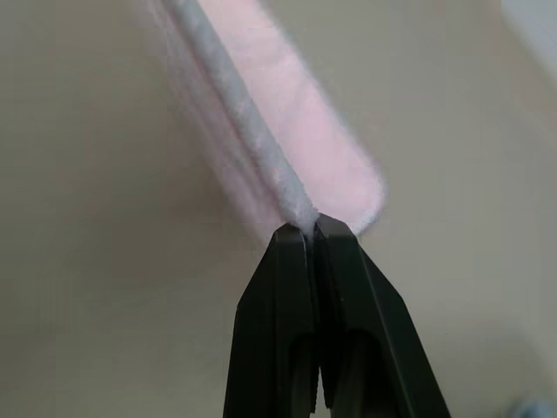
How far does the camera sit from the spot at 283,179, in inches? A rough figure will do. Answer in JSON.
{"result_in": 4}
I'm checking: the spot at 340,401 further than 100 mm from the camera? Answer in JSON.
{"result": false}
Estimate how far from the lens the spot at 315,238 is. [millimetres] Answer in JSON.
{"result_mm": 83}
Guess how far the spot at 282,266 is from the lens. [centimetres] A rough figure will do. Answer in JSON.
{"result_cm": 7}
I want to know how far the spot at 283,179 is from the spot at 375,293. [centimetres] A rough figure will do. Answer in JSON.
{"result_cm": 4}
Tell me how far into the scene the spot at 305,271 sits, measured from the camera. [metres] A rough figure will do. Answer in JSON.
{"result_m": 0.07}
